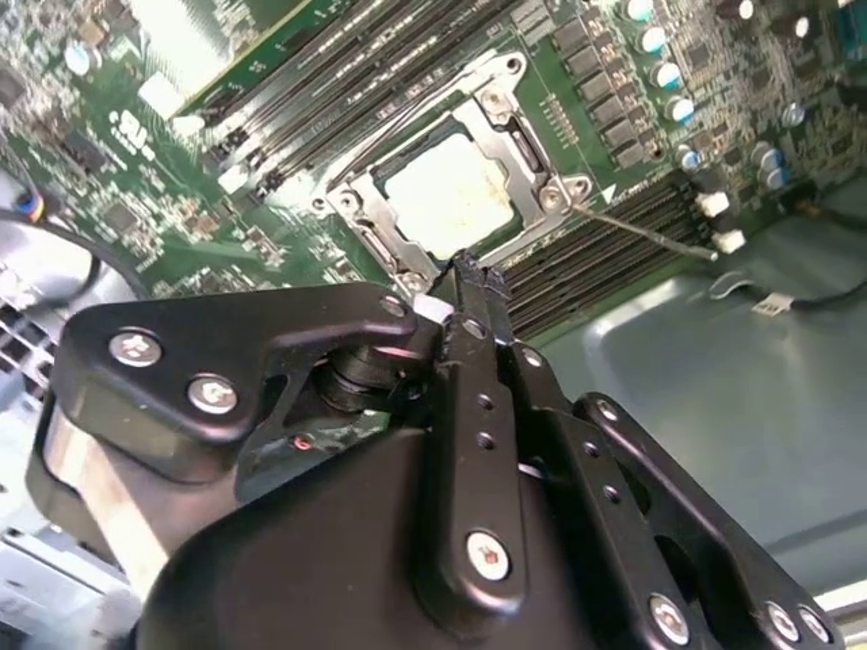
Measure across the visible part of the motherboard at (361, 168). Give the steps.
Real span: about 34.0 cm
Edges: (27, 168), (855, 168)
Span in pixels = 855 - 27 = 828 px
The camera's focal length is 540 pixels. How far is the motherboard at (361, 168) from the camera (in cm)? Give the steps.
Distance = focal length * real span / span in pixels = 540 * 34.0 / 828 = 22.2 cm
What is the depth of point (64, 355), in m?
0.066
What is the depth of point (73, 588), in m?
0.237
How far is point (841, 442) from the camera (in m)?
0.159
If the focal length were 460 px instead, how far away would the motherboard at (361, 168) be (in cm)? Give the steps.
Distance = focal length * real span / span in pixels = 460 * 34.0 / 828 = 18.9 cm
